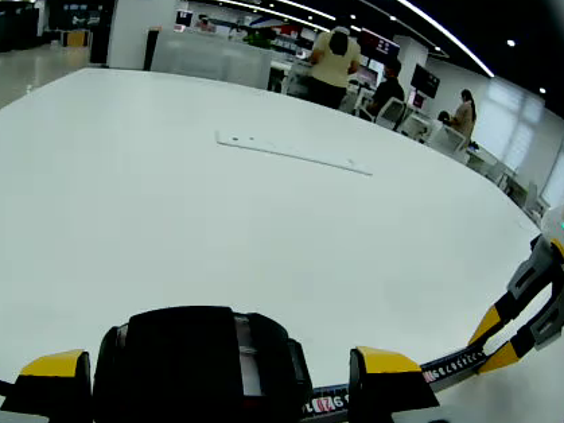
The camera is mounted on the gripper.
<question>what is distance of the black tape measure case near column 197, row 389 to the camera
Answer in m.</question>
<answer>The camera is 0.067 m from the black tape measure case near column 197, row 389.</answer>
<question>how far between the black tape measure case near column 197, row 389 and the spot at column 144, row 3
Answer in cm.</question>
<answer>roughly 599.1 cm</answer>
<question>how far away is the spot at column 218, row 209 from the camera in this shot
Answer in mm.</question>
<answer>Around 280 mm.</answer>
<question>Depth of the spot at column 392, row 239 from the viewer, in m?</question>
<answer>Roughly 0.347 m.</answer>
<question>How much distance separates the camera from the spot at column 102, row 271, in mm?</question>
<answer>The spot at column 102, row 271 sits about 172 mm away.</answer>
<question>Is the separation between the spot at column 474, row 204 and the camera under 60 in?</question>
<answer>Yes.</answer>
